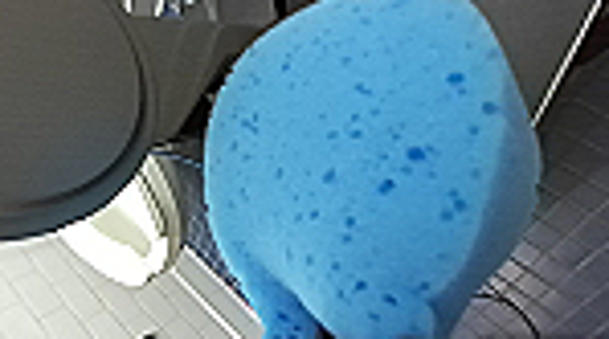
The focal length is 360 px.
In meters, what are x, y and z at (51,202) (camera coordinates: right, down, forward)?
(-0.098, 0.013, 0.135)

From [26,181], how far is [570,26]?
1.548ft

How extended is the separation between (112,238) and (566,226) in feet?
3.103

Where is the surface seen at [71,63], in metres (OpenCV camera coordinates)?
(-0.095, -0.043, 0.144)

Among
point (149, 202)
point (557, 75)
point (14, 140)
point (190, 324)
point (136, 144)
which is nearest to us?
point (14, 140)

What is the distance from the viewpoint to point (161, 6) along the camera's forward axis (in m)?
1.092

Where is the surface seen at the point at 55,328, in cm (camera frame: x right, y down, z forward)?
(-77.0, 49.3, 107.1)

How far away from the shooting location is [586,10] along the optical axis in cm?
36.3

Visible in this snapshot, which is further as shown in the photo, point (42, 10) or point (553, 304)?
point (553, 304)

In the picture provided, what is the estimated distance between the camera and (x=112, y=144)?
0.152 m

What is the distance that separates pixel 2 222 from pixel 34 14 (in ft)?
0.264

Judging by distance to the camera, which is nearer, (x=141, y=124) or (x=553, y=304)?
(x=141, y=124)

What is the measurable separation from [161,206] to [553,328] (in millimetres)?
809

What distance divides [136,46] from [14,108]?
0.061 m

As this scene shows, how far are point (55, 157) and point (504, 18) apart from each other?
44.3 cm

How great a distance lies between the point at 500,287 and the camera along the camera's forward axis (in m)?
0.746

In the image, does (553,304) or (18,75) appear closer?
(18,75)

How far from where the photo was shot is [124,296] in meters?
1.175

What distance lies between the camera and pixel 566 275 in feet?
2.216

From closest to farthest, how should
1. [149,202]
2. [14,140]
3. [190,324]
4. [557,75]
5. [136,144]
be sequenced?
[14,140]
[136,144]
[557,75]
[149,202]
[190,324]

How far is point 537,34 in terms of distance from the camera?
0.386 meters

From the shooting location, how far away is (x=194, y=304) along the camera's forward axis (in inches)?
47.17

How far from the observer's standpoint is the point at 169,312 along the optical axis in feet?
3.823
